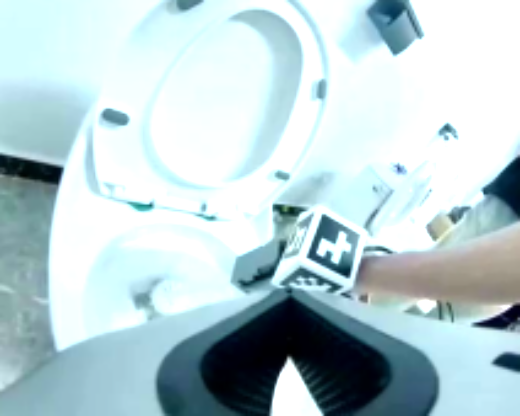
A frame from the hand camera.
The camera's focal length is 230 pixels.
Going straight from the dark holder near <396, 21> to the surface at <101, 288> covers 97.6 cm.
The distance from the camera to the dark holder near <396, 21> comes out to 47.9 cm.
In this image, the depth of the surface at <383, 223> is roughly 99.8 cm.
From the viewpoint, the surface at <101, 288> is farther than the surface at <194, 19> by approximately 11.8 cm.
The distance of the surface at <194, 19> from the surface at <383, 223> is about 106.4 cm.
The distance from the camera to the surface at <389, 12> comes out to 47.8 cm.
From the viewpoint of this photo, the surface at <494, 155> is 185.6 cm away.
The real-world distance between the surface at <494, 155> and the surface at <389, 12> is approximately 272.8 cm.
